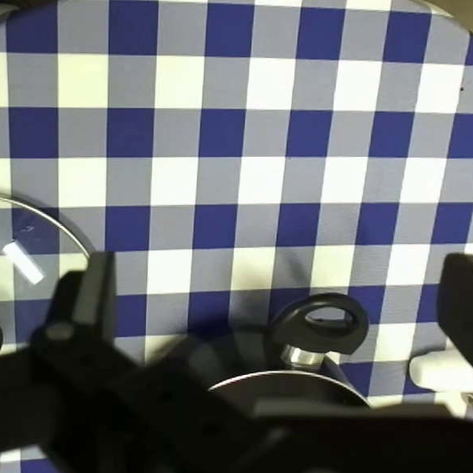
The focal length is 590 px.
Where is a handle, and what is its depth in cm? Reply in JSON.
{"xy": [314, 335], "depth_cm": 47.0}
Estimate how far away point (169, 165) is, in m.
0.52
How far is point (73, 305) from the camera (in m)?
0.13
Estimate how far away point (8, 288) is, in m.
0.53
